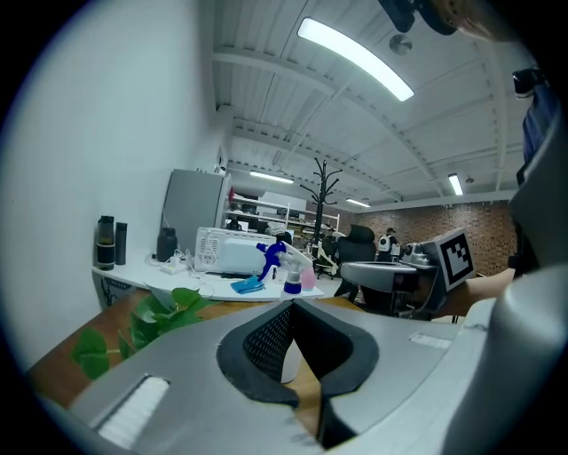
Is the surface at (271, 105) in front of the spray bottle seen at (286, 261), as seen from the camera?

No

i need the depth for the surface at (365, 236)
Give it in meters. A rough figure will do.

1.24 m

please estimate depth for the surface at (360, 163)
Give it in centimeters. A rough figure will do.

256 cm

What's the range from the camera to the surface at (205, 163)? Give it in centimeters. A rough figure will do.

149 cm

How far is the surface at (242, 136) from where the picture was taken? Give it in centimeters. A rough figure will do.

216 cm

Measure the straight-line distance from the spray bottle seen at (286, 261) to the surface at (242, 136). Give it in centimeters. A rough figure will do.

276 cm

